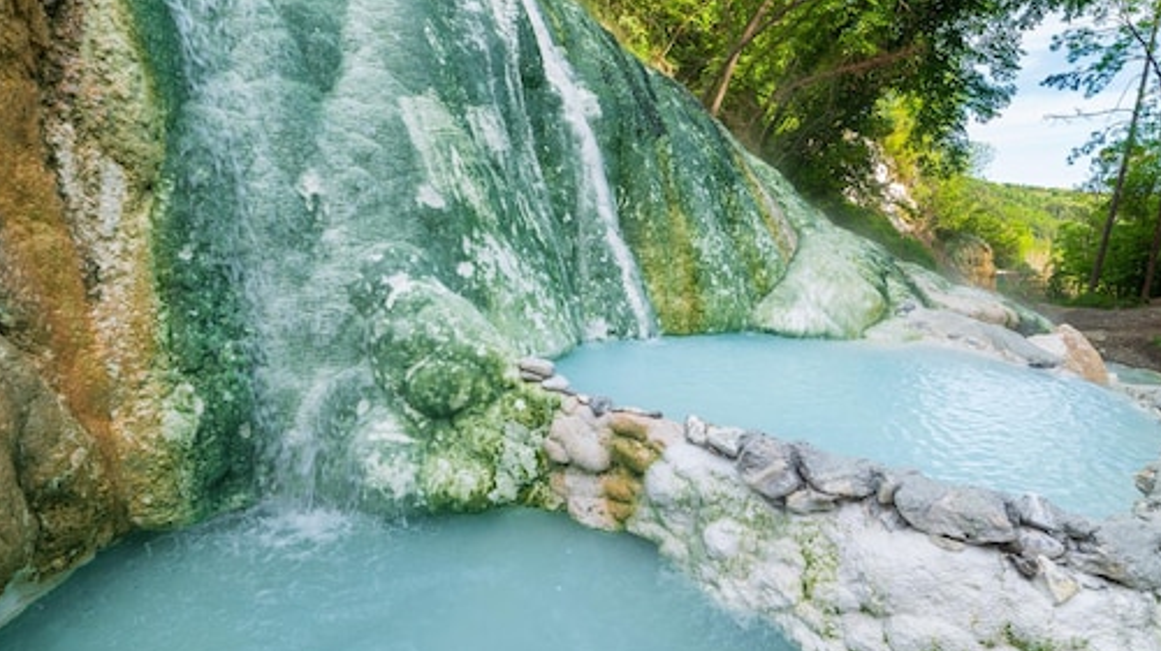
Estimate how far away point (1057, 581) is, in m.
3.000
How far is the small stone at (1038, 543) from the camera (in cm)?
308.6
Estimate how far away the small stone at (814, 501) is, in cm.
352.3
